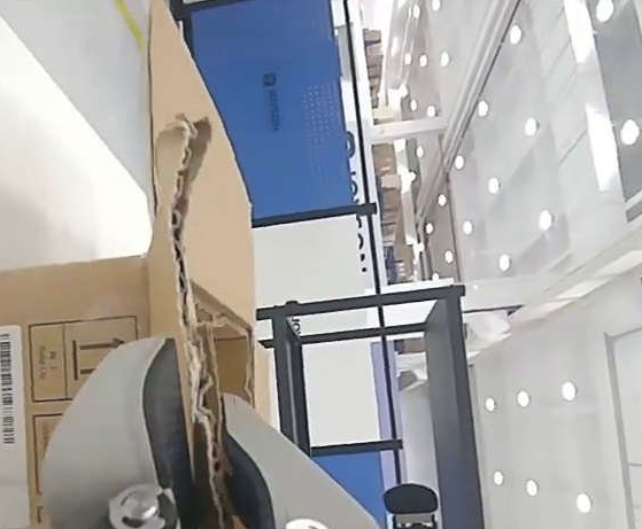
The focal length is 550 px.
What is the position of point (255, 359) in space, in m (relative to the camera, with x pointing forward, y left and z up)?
(0.557, 0.066, -0.095)

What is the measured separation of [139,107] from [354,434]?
2153mm

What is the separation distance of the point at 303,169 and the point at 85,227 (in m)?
3.118

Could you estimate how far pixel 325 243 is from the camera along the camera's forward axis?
350.5 centimetres

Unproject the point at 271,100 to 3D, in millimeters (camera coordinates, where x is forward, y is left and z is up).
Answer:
(3725, 318, 1007)

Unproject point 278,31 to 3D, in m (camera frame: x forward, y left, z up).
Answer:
(3.843, 0.281, 1.446)

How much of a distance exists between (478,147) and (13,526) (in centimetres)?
699.1

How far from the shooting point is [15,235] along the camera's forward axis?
40.5cm

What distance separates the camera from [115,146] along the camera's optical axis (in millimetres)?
2495

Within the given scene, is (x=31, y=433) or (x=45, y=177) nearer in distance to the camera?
(x=31, y=433)

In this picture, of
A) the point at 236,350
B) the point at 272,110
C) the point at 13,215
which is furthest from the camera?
the point at 272,110

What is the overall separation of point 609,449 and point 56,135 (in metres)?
6.204

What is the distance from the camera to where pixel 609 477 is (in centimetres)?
545.5

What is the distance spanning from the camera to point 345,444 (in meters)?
3.106

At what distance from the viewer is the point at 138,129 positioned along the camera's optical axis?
9.431ft

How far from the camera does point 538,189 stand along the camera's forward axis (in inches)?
264.60

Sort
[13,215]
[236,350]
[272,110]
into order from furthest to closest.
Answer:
[272,110], [236,350], [13,215]

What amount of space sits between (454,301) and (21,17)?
1.631m

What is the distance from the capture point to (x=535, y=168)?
676.0 centimetres

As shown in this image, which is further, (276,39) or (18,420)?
(276,39)

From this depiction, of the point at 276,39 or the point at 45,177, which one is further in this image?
the point at 276,39

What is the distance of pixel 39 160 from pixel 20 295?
0.280 m

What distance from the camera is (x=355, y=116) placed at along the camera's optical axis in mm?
3697
